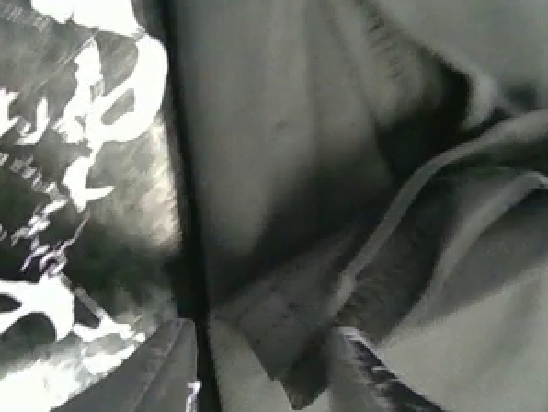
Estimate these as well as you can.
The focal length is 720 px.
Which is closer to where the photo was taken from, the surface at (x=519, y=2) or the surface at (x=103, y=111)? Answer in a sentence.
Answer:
Pretty sure it's the surface at (x=103, y=111).
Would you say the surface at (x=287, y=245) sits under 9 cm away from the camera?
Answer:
no
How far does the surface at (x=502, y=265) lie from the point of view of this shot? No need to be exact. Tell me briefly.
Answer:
Somewhere near 19 cm.
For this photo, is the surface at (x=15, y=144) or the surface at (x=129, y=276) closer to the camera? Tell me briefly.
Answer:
The surface at (x=15, y=144), I think.
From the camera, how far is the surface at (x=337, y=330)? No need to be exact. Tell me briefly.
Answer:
Roughly 15 cm from the viewpoint.
